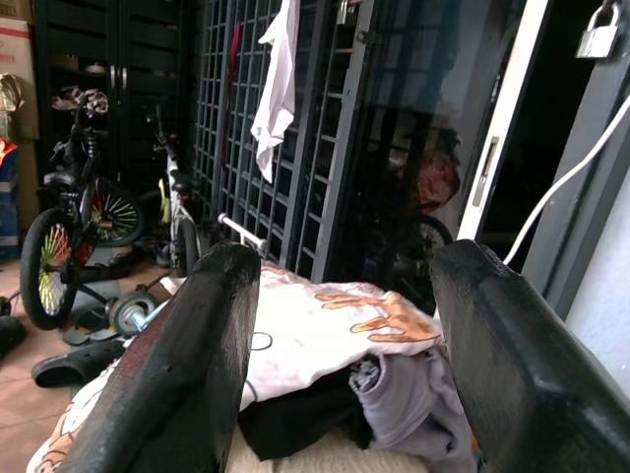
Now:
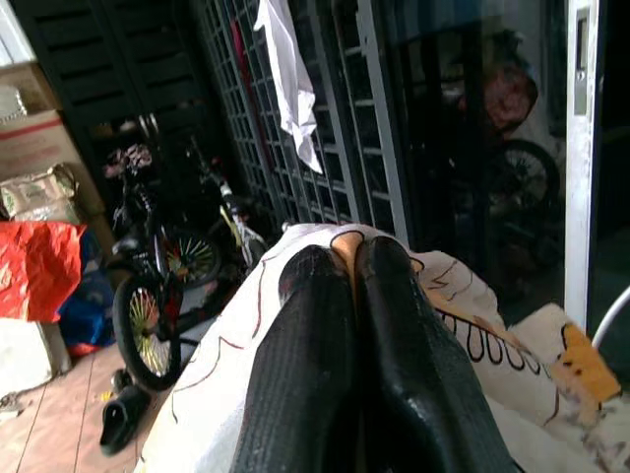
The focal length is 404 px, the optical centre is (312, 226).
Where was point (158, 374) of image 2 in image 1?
[47, 313]
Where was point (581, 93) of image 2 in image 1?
[479, 191]
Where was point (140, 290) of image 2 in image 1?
[58, 225]
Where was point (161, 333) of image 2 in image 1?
[66, 274]
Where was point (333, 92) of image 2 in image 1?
[307, 120]
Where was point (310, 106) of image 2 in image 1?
[286, 124]
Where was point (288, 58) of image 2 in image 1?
[283, 78]
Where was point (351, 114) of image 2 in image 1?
[315, 144]
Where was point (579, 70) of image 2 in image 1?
[483, 176]
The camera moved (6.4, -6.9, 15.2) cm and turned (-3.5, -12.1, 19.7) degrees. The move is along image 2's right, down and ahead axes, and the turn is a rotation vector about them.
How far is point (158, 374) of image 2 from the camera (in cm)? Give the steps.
In image 1: (47, 313)
Lens distortion: small
Corrected for the turn = (47, 313) rotated by (3.5, 12.1, -19.7) degrees = (191, 342)
Disparity in x = 191 - 158 = 33 px
Pixels from centre = 191 - 312 = -121 px
Depth = (focal length × move right - pixels from centre × move ahead) / disparity = (404 × 6.4 - (-121) × 15.2) / 33 = (2585.6 - (-1839.2)) / 33 = 4424.8 / 33 = 134.1 cm
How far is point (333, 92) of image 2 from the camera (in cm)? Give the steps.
In image 1: (307, 120)
Lens distortion: small
Corrected for the turn = (307, 120) rotated by (3.5, 12.1, -19.7) degrees = (351, 86)
Disparity in x = 351 - 333 = 18 px
Pixels from centre = 351 - 312 = 39 px
Depth = (focal length × move right - pixels from centre × move ahead) / disparity = (404 × 6.4 - 39 × 15.2) / 18 = (2585.6 - 592.8) / 18 = 1992.8 / 18 = 110.7 cm
